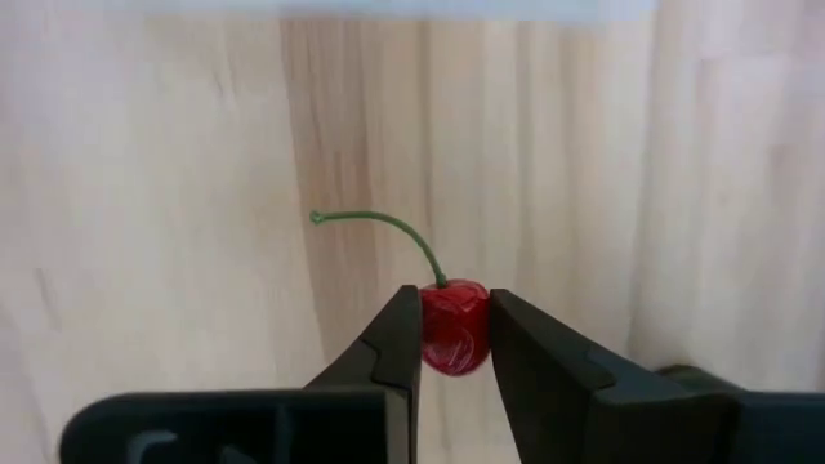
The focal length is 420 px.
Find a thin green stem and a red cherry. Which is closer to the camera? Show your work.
Thin green stem: at (319, 218), depth ~ 16.6 cm
Red cherry: at (456, 304), depth ~ 9.9 cm
Compare the depths: 9.9 < 16.6
Answer: red cherry
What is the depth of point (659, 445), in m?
0.047
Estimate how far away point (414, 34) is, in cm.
15.8
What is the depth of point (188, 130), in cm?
15.3
